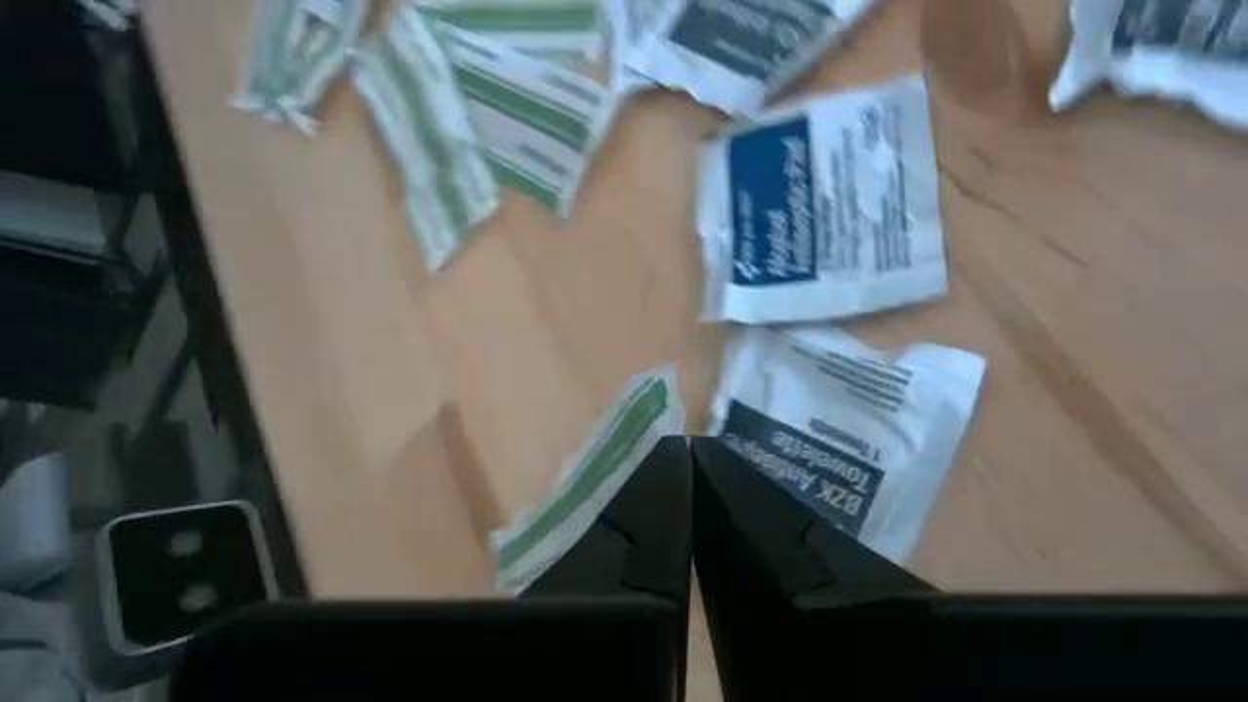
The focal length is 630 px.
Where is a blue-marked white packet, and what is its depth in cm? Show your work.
Position in the image: (843, 416)
Opposite edges: (723, 373), (950, 464)
Size in pixels = √((950 − 723)² + (464 − 373)²) = 245 px
Actual size ≈ 4.8 cm
Distance from the camera = focal length × actual size / size in pixels = 630 × 4.8 / 245 = 12.3 cm
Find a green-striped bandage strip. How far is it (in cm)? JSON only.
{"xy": [404, 78], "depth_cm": 20.5}
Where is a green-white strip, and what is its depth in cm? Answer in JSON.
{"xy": [644, 418], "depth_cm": 15.4}
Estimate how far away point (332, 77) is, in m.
0.230
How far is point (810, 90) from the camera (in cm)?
13.7
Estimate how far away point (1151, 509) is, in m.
0.102
